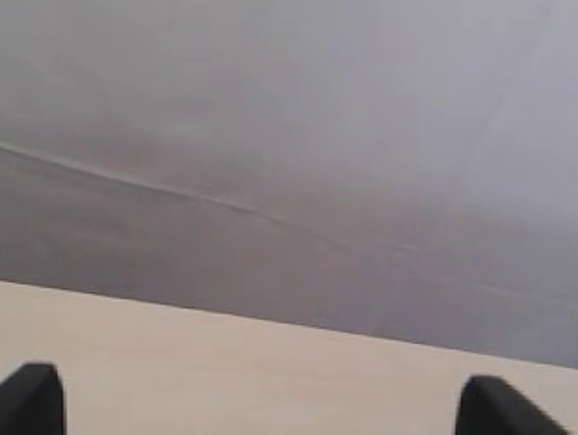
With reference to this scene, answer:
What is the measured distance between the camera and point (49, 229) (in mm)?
918

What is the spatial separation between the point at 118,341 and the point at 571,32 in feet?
1.536

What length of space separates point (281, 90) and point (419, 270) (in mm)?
252

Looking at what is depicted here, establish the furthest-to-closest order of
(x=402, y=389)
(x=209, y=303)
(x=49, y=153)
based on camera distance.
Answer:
(x=209, y=303) → (x=49, y=153) → (x=402, y=389)

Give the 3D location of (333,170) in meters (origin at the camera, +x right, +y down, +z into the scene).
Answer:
(0.042, -0.045, 0.869)

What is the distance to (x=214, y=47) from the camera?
2.602 feet

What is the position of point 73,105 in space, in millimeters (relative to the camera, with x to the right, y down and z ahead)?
(-197, -103, 827)

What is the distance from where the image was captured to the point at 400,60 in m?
0.798

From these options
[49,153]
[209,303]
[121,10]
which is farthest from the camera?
[209,303]

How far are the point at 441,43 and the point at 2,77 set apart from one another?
387 mm

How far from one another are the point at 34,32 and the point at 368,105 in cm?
30.1

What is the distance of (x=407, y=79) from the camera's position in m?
0.809

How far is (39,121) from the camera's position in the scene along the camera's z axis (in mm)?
837

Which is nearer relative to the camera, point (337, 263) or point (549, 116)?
point (549, 116)

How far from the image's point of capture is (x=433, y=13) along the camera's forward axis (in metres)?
0.772

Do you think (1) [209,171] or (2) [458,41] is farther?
(1) [209,171]

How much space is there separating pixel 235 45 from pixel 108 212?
0.227 m

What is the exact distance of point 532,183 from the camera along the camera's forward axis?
87.2cm

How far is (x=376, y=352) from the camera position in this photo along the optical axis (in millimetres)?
596

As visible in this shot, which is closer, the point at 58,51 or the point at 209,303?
the point at 58,51

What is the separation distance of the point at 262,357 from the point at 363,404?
0.067m

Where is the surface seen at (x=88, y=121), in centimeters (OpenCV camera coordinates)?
(-18.6, -8.9, 83.8)

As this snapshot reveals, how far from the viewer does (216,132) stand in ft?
2.774
